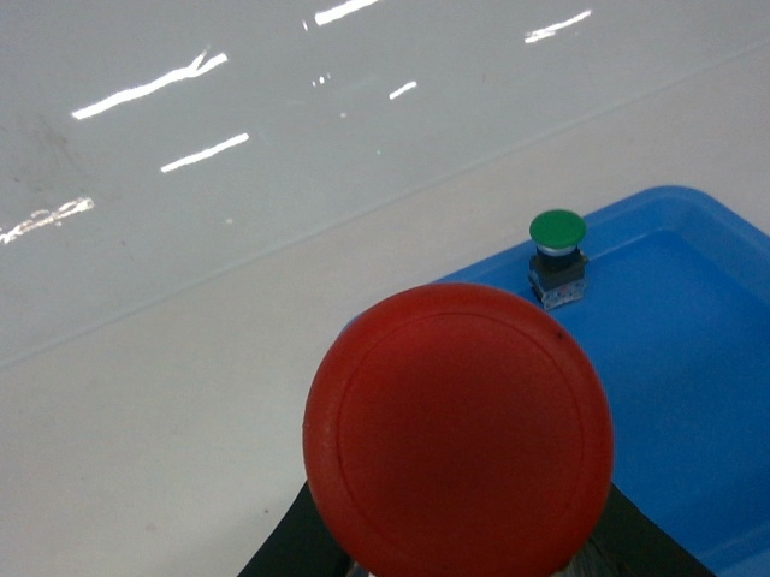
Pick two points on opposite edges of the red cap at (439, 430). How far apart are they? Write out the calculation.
Real size ~ 4.0 cm
Endpoints: (303, 430), (612, 430)
Apparent size = 612 - 303 = 309 px
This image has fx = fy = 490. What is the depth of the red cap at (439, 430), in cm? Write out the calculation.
Depth = focal length * real size / apparent size = 490 * 4.0 / 309 = 6.3 cm
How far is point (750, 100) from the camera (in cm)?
50.3
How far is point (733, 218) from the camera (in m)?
0.366
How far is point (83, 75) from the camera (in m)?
0.434
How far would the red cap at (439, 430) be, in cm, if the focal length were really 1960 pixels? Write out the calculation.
Depth = focal length * real size / apparent size = 1960 * 4.0 / 309 = 25.4 cm
